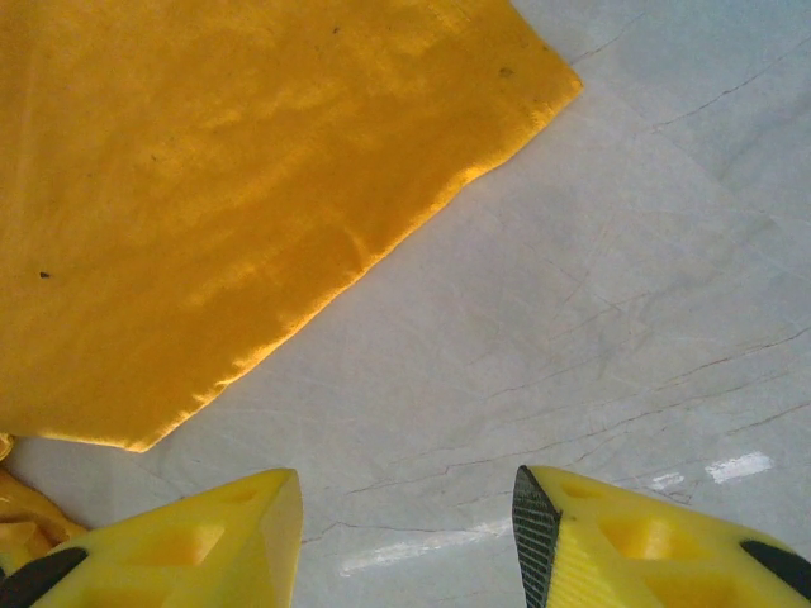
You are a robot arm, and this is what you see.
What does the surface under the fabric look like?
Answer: It is a smooth, shiny pale grey surface with thin dark veins, like marble.
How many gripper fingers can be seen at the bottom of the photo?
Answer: Two gripper fingers can be seen.
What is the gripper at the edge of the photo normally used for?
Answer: It is normally used for grasping and picking up objects.
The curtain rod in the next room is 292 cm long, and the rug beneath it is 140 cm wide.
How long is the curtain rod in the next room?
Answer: The curtain rod is 292 cm long.
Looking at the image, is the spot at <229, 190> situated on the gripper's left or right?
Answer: left
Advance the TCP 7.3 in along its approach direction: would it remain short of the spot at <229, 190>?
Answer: Nope
